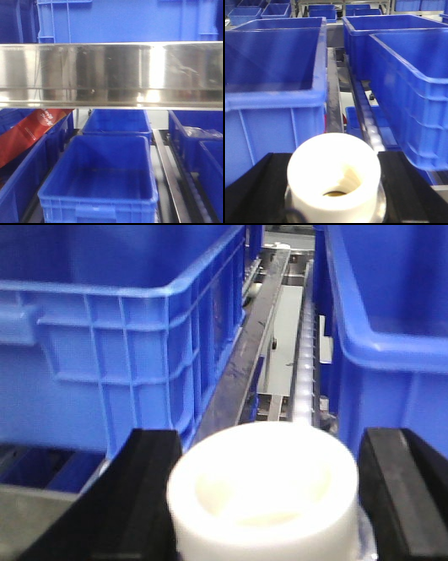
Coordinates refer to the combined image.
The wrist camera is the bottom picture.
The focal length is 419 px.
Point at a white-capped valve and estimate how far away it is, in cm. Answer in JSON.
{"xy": [263, 498], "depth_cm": 9.7}
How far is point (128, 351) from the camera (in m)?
0.32
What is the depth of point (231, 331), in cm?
61.0
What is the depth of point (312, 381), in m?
0.55
